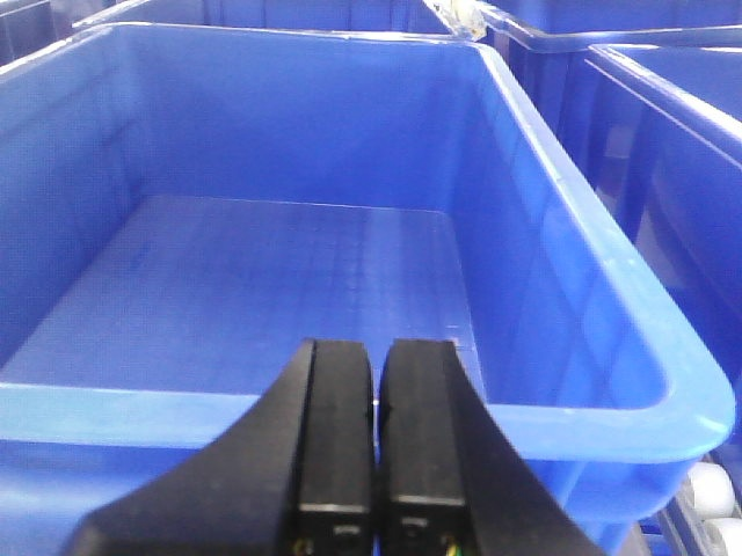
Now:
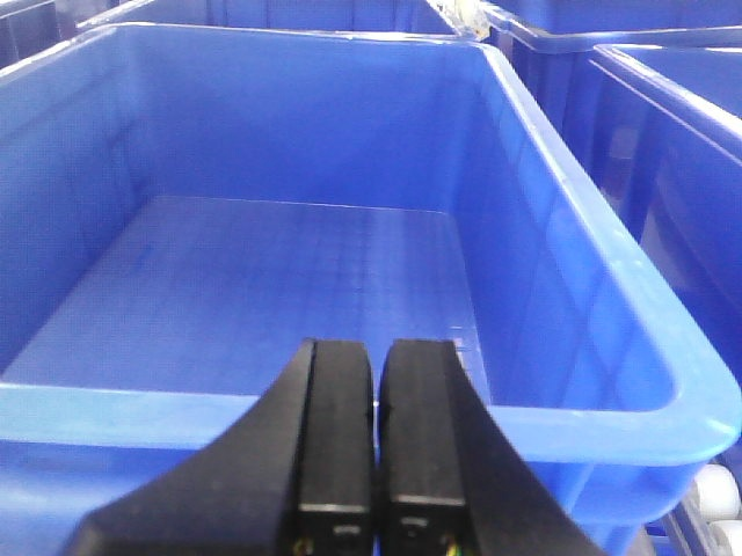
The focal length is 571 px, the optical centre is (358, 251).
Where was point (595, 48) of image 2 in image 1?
[591, 47]
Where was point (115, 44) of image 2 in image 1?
[111, 44]
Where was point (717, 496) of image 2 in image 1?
[711, 494]
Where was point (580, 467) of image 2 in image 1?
[571, 464]
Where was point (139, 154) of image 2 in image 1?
[136, 154]
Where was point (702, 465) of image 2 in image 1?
[693, 462]
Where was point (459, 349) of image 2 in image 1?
[458, 348]
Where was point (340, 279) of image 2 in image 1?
[337, 279]
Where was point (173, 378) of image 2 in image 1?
[170, 377]
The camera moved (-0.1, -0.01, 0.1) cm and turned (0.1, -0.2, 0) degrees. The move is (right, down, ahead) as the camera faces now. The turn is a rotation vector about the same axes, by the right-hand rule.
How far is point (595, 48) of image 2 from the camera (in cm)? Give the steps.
Same point in image 1: (591, 47)
Lens distortion: small
With the camera's turn undone = (591, 47) rotated by (-0.1, 0.2, 0) degrees = (593, 48)
Shift in x = 593 - 595 = -2 px, too small to triangulate
Estimated depth ≈ 52.4 cm
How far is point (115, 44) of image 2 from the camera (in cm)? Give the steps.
Same point in image 1: (111, 44)
Lens distortion: small
With the camera's turn undone = (111, 44) rotated by (-0.1, 0.2, 0) degrees = (114, 45)
Shift in x = 114 - 115 = -1 px, too small to triangulate
Estimated depth ≈ 44.8 cm
